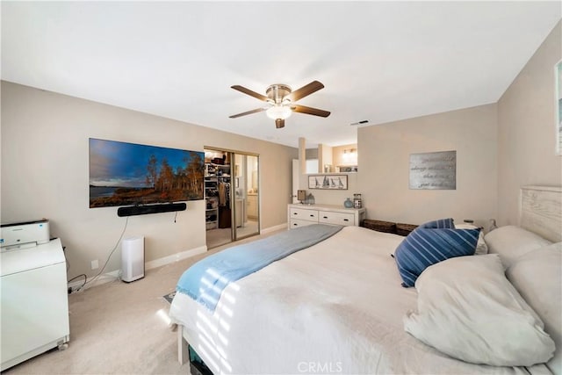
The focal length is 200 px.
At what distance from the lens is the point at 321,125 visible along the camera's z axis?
379cm

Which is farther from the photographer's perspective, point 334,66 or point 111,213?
point 111,213

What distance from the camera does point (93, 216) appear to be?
2.64 m

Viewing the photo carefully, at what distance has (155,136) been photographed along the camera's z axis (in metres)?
3.19

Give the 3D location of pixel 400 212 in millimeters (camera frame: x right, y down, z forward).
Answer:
(2079, 426, 3492)

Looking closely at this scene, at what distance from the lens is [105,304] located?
2223 millimetres

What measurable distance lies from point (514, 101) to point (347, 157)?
416cm

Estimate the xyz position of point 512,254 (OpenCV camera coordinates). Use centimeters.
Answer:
(140, 40, 122)

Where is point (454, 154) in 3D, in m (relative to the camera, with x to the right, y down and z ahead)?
(2.60, -0.50, 3.02)

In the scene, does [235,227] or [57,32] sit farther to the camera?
[235,227]

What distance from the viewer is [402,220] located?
3.47 meters

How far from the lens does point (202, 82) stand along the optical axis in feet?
7.01

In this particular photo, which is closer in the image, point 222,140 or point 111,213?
point 111,213

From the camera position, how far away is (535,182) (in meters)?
1.66

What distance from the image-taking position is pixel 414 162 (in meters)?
3.32

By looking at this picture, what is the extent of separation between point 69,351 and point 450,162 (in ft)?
15.8

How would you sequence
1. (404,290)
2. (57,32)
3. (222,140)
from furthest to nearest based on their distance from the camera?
(222,140)
(57,32)
(404,290)

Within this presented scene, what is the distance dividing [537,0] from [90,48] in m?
3.05

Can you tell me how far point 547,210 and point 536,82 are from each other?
1082 mm

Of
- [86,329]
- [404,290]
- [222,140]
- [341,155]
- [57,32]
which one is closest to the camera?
[404,290]

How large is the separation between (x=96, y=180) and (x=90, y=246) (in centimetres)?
86

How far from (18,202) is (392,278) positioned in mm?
3666

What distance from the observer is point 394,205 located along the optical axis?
3551 millimetres
